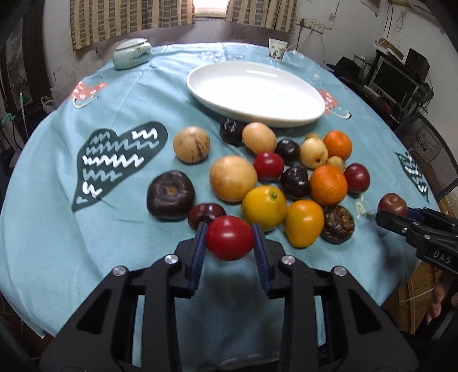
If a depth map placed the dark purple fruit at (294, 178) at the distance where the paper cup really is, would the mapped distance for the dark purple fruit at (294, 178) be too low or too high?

Too high

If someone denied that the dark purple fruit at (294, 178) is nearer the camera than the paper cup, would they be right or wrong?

Wrong

